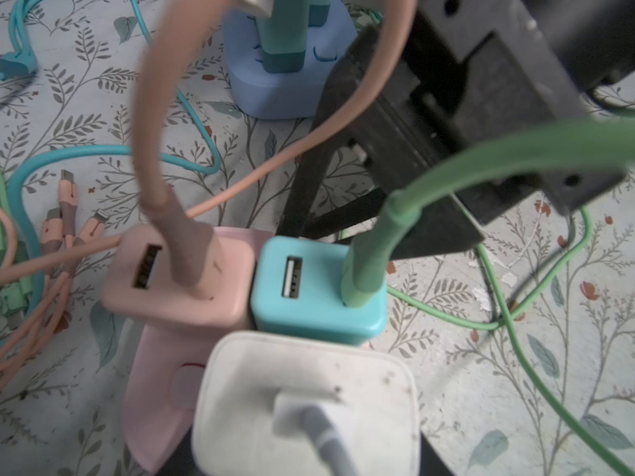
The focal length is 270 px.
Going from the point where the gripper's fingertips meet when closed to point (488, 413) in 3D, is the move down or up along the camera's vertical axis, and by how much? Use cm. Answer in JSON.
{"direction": "down", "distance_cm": 3.7}

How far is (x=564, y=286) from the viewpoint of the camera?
183mm

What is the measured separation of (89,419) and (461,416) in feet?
0.605

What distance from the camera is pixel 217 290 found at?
2.88 inches

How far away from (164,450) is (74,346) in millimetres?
79

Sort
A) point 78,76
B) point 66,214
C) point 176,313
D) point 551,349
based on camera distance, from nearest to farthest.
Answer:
point 176,313, point 66,214, point 551,349, point 78,76

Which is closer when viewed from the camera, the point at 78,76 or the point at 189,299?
the point at 189,299

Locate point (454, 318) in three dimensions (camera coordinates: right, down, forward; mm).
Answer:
(80, 44, 163)

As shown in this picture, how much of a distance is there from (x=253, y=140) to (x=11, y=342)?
0.534 feet

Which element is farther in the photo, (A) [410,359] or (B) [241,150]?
(B) [241,150]

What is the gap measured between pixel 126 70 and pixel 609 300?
1.213 feet

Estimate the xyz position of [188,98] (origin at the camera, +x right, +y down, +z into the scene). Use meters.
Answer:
(-0.097, -0.098, 0.195)

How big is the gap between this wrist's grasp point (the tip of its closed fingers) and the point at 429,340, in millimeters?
94

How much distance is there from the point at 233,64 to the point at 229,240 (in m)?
0.146

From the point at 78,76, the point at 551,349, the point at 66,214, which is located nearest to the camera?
the point at 66,214

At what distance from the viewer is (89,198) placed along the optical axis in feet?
0.515

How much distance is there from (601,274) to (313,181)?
214 mm

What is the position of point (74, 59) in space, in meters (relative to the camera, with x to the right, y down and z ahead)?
(-0.186, -0.128, 0.193)

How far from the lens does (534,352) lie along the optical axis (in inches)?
6.46

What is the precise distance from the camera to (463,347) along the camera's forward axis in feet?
0.520

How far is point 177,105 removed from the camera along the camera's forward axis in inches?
7.54

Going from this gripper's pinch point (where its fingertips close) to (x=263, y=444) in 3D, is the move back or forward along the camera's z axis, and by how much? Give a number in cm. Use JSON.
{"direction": "back", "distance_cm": 3.8}

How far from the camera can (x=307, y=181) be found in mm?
100

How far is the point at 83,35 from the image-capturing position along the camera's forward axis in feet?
0.666

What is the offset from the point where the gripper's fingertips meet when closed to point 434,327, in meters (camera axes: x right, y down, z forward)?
(0.074, -0.002, 0.066)

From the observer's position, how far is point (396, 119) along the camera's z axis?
0.252 ft
